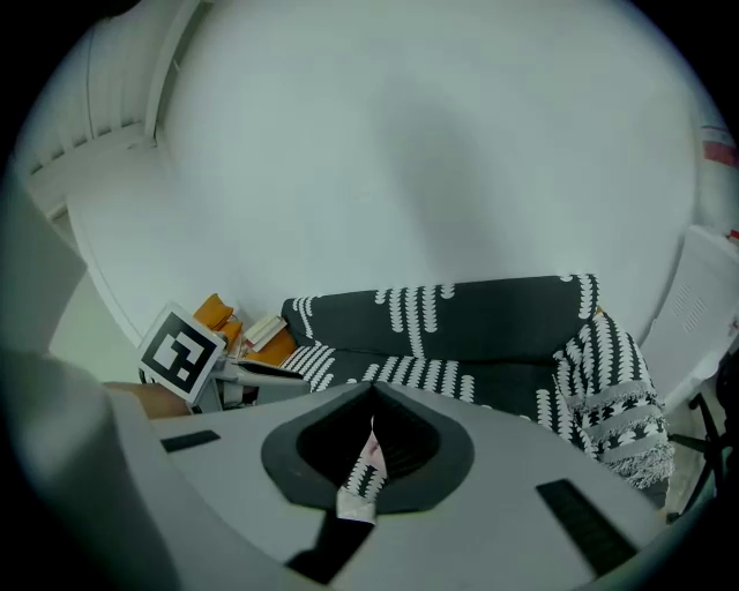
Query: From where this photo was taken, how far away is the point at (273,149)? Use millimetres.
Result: ~536 millimetres.
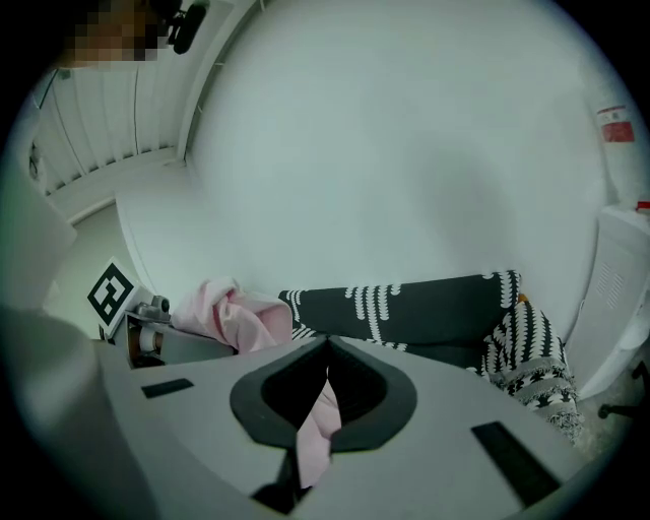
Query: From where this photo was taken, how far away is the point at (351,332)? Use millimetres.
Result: ~863 millimetres.
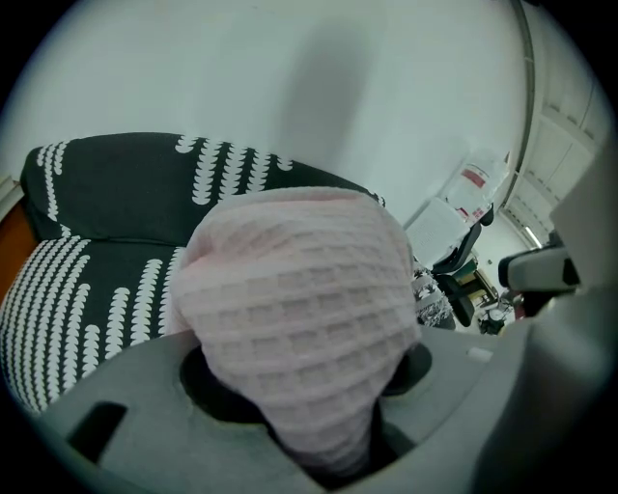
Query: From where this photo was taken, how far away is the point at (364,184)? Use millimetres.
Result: ~572 millimetres.
